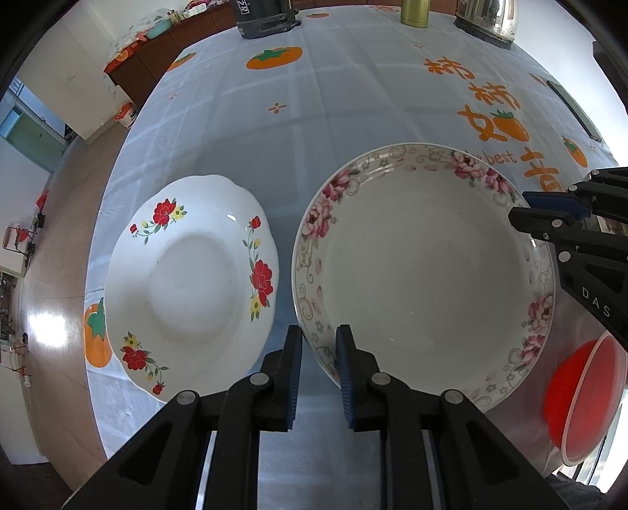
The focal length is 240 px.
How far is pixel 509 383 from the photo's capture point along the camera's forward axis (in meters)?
0.098

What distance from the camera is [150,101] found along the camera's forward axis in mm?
302

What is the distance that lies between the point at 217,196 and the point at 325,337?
0.131 metres

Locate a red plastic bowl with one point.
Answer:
[577,392]

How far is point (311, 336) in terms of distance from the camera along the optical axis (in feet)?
0.394

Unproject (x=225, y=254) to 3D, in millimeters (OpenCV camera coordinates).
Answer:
(-71, -12, 178)

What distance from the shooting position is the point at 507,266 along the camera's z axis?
0.134m

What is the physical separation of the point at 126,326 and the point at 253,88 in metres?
0.307

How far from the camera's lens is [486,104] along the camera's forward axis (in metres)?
0.187

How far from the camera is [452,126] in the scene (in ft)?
0.599

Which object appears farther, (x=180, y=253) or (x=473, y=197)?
(x=180, y=253)

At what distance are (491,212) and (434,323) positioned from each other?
0.093 meters

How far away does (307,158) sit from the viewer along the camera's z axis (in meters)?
0.193

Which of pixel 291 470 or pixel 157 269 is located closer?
pixel 291 470

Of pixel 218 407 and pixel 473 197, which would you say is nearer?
pixel 218 407

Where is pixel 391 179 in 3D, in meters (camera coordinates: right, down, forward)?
(0.051, -0.062, 0.152)

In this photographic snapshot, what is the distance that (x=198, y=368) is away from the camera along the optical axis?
0.486ft

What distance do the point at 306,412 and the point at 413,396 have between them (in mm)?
104
